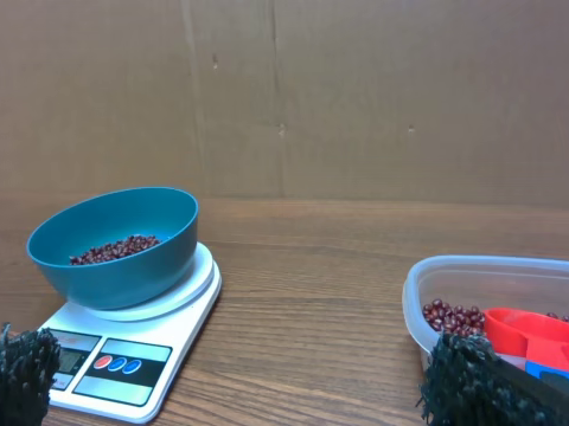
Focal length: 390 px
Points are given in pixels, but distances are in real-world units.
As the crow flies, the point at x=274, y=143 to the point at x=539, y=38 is 363 mm.
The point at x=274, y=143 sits 622 mm from the camera.
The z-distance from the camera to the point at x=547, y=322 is 292 mm.
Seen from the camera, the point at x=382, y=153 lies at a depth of 590 mm.
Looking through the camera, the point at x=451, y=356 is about 92 mm away.
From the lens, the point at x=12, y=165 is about 763 mm away.
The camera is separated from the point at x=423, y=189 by 600 mm.
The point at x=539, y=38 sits 491 mm from the camera.
